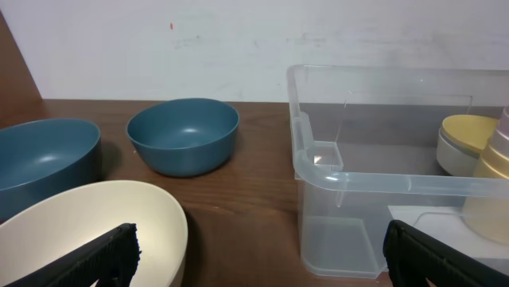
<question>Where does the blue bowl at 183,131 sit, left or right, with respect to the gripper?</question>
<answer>left</answer>
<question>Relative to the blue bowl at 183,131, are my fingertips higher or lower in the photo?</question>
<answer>lower</answer>
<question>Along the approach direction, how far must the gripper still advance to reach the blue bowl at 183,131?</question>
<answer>14.3 in</answer>
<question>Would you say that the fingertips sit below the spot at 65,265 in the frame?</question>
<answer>no</answer>
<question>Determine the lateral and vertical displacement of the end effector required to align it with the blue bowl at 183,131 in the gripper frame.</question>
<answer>left by 5.2 in and down by 4.5 in</answer>
